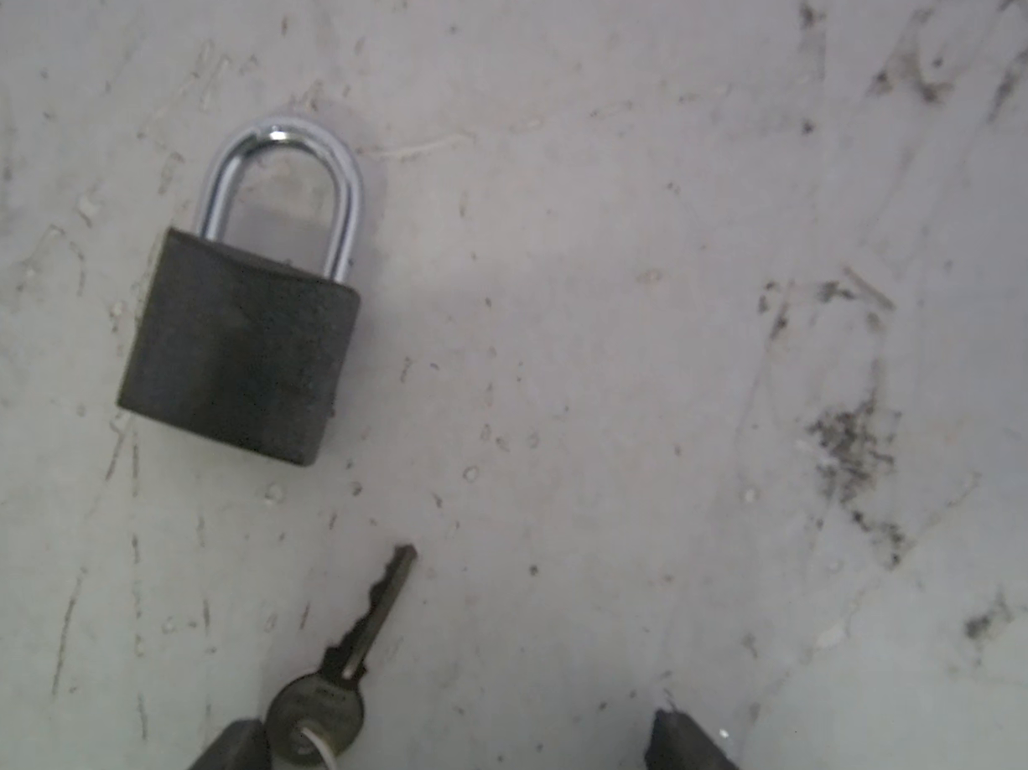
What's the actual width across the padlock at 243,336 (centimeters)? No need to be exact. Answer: My estimate is 3cm.
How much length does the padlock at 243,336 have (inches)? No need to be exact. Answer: 2in.
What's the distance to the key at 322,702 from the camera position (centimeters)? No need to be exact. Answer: The key at 322,702 sits about 10cm away.
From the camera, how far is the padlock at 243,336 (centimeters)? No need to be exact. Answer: Estimated at 9cm.
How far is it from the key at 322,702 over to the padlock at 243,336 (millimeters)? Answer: ~60mm
